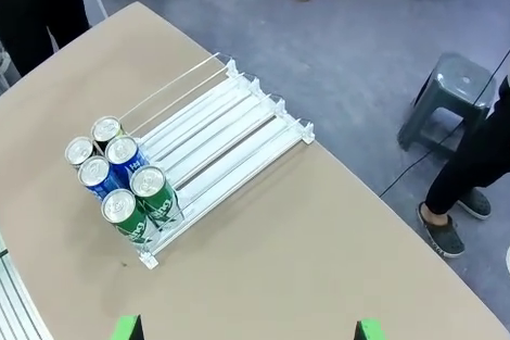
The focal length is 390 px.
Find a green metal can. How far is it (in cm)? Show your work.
Pixel: (151, 187)
Edge pixels: (143, 204), (172, 187)
Size in the image = √((172 − 143)² + (204 − 187)²) = 34 px
Real size ≈ 5.0 cm
Depth = focal length × real size / size in the image = 390 × 5.0 / 34 = 57.4 cm
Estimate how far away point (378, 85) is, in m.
1.835
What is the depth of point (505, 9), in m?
2.061
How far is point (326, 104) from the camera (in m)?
1.807
